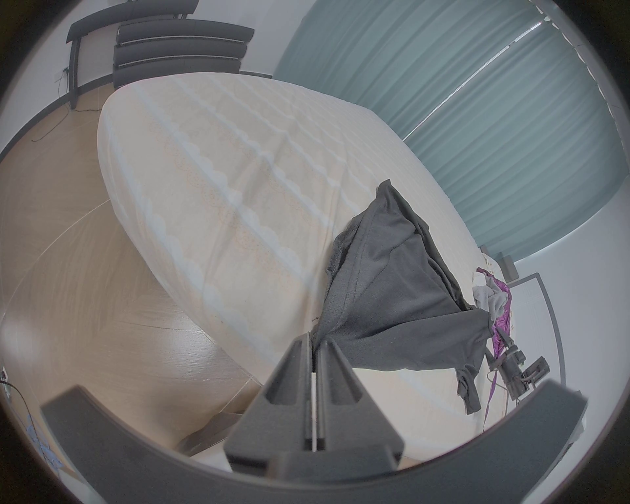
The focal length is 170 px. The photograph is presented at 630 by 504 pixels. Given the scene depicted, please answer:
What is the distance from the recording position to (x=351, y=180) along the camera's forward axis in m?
0.291

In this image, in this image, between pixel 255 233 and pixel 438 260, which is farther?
pixel 438 260

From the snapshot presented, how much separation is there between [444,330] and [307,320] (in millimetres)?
229

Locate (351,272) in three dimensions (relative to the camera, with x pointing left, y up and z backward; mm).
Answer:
(-39, -21, -174)

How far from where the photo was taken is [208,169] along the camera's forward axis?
0.154 meters

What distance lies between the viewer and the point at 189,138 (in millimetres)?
154

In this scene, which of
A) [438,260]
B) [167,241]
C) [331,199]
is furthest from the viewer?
[438,260]

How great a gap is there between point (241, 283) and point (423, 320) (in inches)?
9.56

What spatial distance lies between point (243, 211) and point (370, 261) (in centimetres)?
15.4

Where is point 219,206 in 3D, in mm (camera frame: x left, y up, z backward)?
(91, 43, -147)

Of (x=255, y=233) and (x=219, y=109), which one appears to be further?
(x=219, y=109)

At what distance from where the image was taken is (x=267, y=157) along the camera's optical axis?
0.204 metres

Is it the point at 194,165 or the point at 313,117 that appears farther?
the point at 313,117

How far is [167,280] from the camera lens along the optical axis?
138 mm

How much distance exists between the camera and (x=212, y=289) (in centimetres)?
12.6

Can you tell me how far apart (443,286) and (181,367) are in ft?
2.252

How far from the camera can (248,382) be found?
0.400m

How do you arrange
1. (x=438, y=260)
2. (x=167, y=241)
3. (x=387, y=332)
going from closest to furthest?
(x=167, y=241) → (x=387, y=332) → (x=438, y=260)

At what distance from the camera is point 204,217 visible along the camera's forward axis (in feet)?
0.451

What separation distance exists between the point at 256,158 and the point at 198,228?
117 millimetres

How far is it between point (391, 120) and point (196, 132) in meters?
1.671

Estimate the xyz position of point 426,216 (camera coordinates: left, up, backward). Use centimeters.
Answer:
(-33.9, 10.8, -45.3)

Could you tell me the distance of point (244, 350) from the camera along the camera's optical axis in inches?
5.16
